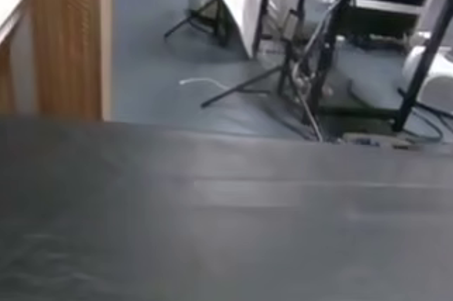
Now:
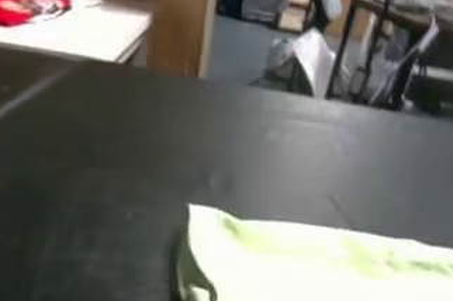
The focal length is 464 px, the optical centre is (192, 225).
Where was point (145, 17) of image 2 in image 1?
out of view
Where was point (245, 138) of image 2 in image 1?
[163, 290]
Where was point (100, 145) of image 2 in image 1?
out of view
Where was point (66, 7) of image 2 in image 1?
out of view
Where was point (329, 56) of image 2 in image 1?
out of view
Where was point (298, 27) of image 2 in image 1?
out of view
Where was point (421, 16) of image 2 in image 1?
out of view
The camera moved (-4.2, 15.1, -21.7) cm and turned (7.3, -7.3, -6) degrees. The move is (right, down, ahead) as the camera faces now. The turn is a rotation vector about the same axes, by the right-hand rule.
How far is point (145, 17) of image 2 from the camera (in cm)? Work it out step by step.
In image 1: out of view, so can't triangulate
Estimated depth ≈ 98.1 cm
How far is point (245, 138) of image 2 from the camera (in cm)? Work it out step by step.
In image 1: (163, 290)
Lens distortion: small
Without the rotation = (163, 290) rotated by (-7.3, 7.3, 6) degrees = (212, 351)
Disparity in y = 351 − 138 = 213 px
Pixels from centre = 351 − 225 = 126 px
Depth = (focal length × move down − pixels from centre × move ahead) / disparity = (464 × 15.1 − 126 × (-21.7)) / 213 = (7006.4 − (-2734.2)) / 213 = 9740.6 / 213 = 45.7 cm
